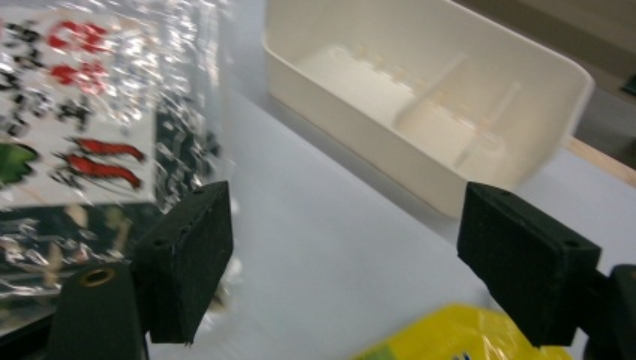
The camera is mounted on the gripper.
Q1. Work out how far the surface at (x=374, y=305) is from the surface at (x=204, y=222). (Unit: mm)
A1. Around 152 millimetres

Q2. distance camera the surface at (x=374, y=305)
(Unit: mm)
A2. Around 199 millimetres

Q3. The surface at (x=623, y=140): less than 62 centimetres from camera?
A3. No

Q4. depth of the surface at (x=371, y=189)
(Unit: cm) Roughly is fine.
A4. Around 26 centimetres

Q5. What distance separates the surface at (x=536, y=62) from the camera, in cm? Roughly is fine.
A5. Around 26 centimetres

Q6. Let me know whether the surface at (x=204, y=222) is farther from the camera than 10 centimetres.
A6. No

